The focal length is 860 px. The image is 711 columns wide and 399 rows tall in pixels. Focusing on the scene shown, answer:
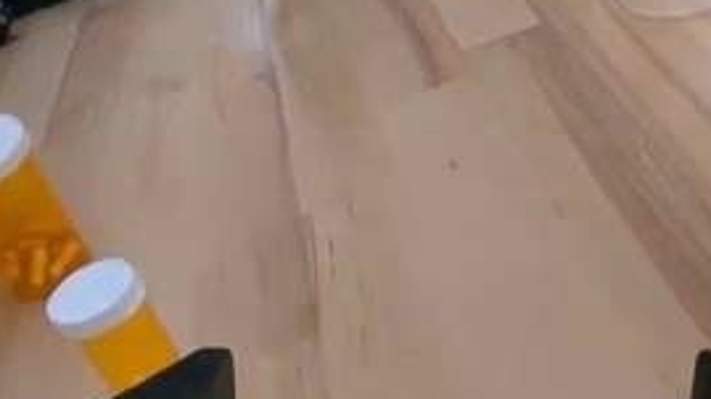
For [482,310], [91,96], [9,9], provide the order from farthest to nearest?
[9,9], [91,96], [482,310]

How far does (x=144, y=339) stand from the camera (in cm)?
25.3

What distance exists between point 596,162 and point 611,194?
0.068ft

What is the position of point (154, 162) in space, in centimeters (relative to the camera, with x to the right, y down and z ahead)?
(-9.8, -1.8, 43.0)

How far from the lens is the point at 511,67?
1.297ft

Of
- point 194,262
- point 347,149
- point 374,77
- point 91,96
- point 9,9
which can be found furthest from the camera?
point 9,9

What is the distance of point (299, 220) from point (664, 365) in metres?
0.163

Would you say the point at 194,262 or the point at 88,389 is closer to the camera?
the point at 88,389

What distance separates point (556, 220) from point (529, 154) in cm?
4.4

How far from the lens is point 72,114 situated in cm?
50.8

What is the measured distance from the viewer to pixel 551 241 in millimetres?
292

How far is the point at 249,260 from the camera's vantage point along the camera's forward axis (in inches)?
13.36

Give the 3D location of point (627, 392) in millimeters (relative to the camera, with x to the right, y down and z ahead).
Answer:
(76, 54, 233)

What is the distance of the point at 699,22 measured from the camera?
37.5cm

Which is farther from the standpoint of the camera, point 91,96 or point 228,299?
point 91,96

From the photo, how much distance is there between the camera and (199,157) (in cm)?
42.2

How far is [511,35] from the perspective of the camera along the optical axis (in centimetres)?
41.9

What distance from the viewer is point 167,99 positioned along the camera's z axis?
487 millimetres

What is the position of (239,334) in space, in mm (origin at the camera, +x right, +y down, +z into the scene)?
(-41, 48, 306)

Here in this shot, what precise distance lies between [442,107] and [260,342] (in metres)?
0.145

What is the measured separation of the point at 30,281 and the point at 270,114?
0.452 feet

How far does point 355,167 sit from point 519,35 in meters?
0.113
